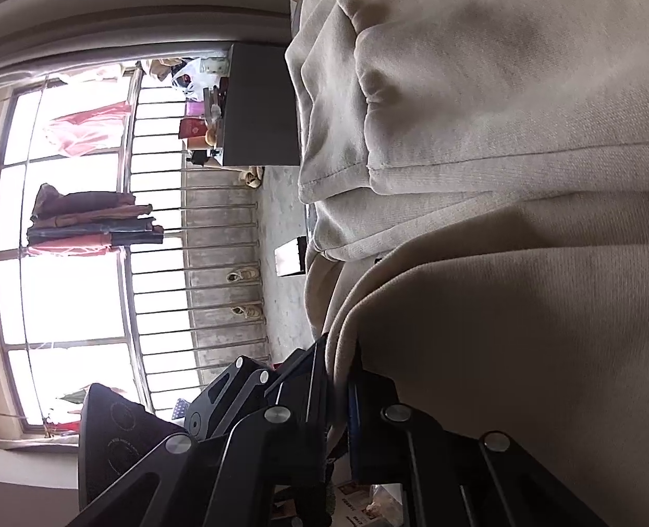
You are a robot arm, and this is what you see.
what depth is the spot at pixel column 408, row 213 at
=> 12.4 cm
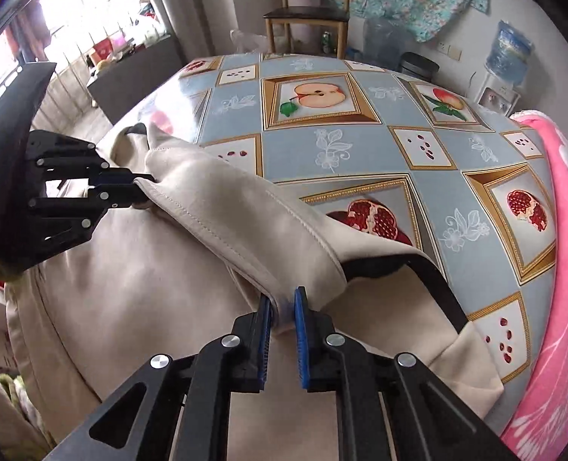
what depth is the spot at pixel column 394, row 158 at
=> 20.7 cm
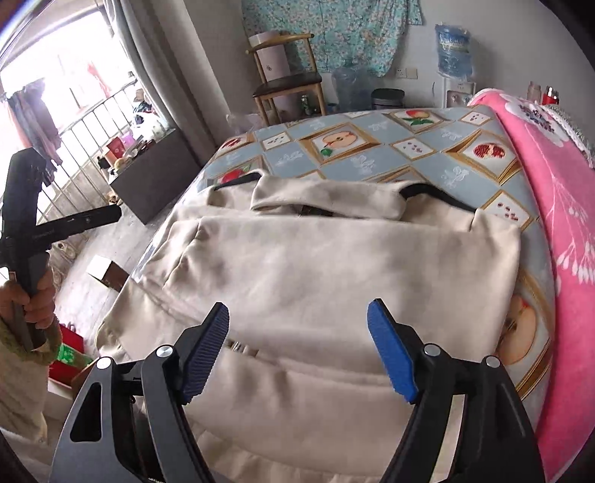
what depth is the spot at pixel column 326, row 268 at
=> 23.4 cm
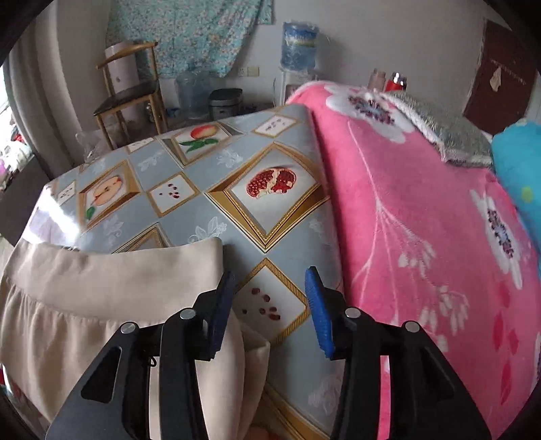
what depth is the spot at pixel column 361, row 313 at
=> 7.4 cm
